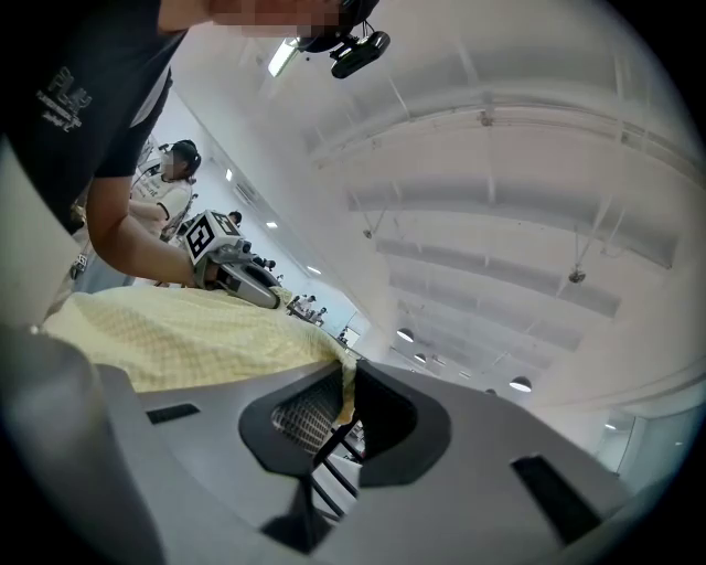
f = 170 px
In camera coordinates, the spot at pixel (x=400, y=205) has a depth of 2.79 m.
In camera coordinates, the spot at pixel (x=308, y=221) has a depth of 3.55 m.
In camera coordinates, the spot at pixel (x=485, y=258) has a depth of 2.50 m.
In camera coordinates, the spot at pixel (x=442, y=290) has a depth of 3.90 m.
